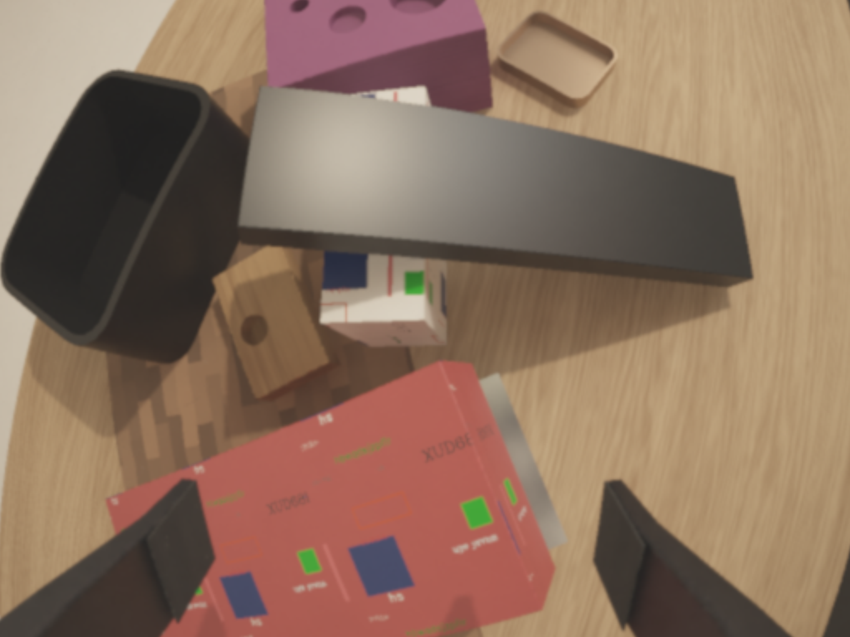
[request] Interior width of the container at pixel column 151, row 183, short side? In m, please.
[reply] 0.117 m
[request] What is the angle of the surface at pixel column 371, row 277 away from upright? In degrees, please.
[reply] 90°
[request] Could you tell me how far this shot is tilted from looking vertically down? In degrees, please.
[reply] 14°
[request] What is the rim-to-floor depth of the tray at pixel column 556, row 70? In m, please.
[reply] 0.010 m
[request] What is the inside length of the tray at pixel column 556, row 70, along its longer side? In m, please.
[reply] 0.065 m
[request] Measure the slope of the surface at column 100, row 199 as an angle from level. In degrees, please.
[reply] 90°
